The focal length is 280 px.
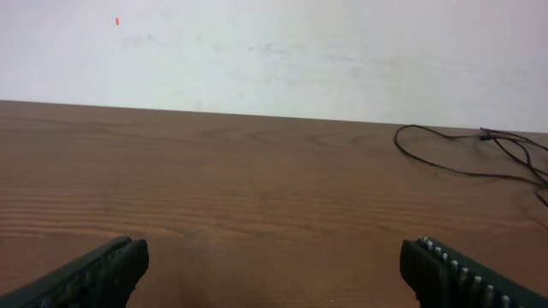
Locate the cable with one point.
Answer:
[467, 158]

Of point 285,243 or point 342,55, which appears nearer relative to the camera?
point 285,243

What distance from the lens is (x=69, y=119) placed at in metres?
0.508

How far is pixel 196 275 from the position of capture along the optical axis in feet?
0.885

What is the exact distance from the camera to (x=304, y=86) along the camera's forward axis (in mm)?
600

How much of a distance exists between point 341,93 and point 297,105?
0.101 metres

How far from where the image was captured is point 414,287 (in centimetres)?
9.4

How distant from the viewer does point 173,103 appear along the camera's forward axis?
584mm

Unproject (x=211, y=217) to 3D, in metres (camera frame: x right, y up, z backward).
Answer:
(-0.079, -0.077, -0.339)

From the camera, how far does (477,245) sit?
1.150 feet

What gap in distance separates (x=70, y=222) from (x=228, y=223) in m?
0.174

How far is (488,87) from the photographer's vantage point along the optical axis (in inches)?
25.76

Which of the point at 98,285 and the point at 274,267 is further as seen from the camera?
the point at 274,267

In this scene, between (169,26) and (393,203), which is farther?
(169,26)

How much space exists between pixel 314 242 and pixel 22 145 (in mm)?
458

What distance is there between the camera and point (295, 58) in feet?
1.863

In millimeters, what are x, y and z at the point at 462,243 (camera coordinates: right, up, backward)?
(238, -113, -350)

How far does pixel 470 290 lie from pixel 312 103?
573 millimetres
